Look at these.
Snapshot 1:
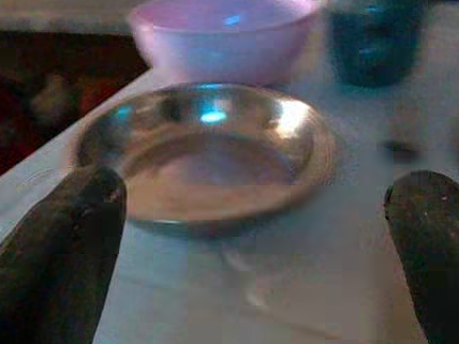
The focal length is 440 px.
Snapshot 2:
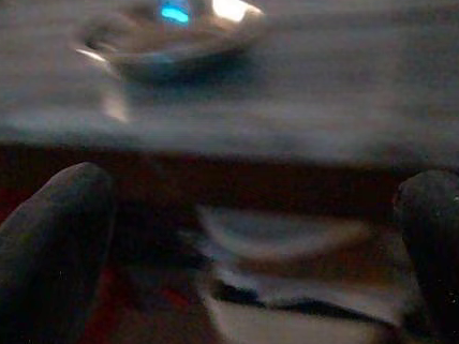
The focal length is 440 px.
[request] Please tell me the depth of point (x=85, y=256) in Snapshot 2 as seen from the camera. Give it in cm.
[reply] 8.3 centimeters
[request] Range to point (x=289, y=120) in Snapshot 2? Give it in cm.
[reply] 26.3 centimeters
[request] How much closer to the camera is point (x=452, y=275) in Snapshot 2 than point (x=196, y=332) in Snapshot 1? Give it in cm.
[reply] 8.1 centimeters
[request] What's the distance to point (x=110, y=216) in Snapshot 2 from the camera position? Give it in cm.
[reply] 9.6 centimeters
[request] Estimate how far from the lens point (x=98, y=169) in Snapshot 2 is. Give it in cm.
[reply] 9.7 centimeters
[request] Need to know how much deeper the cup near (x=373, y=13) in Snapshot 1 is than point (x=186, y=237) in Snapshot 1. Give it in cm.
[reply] 9.4 centimeters
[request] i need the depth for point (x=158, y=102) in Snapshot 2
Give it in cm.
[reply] 29.6 centimeters
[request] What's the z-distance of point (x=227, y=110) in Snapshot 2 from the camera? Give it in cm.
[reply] 28.0 centimeters
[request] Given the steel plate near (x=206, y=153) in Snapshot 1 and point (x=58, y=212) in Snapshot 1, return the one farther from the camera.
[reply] The steel plate near (x=206, y=153) in Snapshot 1
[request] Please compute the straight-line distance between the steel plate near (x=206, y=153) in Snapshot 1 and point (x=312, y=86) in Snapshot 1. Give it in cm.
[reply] 12.1 centimeters
